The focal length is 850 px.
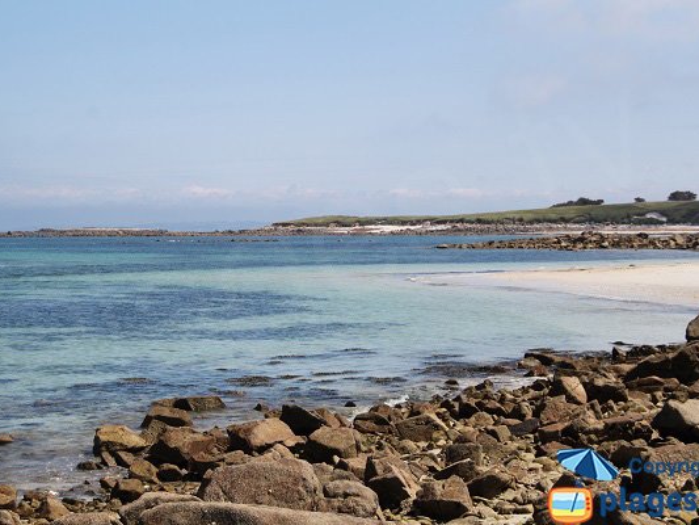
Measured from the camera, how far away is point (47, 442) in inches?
561

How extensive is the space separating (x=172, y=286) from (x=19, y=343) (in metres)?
26.6

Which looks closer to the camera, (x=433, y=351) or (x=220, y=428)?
(x=220, y=428)

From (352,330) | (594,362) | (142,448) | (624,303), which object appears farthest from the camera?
(624,303)

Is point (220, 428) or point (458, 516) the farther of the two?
point (220, 428)

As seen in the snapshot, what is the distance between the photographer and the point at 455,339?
2720 centimetres

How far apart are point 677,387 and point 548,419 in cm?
351

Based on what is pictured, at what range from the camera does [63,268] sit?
256ft

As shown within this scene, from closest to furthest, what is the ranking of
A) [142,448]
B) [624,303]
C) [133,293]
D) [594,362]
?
[142,448], [594,362], [624,303], [133,293]

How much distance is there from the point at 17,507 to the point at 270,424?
3933 millimetres

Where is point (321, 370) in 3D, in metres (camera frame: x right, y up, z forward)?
(-0.70, -2.75, 21.59)

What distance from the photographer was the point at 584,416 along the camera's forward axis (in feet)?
43.5

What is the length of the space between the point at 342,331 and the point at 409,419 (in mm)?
15820

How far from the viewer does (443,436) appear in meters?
13.5

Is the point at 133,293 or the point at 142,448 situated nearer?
the point at 142,448

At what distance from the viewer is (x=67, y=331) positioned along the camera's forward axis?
101 ft

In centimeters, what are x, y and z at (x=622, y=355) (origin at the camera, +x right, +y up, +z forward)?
(696, -236, 2176)

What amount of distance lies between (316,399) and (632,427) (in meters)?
7.46

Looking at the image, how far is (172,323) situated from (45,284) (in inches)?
1105

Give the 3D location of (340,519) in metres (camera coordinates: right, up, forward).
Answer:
(-0.08, -2.33, 7.73)

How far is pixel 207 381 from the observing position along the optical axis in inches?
802

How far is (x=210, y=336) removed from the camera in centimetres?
2880

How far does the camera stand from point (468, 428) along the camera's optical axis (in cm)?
1378
